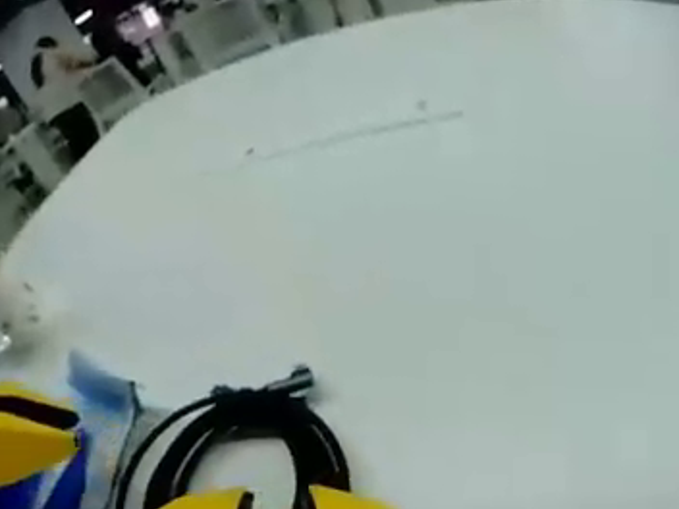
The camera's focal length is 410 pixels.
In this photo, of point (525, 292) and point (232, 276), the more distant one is point (232, 276).
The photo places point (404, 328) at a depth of 22.0 cm.
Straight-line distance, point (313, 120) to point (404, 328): 32.3 cm.
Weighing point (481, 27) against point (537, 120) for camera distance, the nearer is point (537, 120).
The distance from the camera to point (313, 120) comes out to 46.7 cm.
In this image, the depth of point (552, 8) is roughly 64.6 cm.
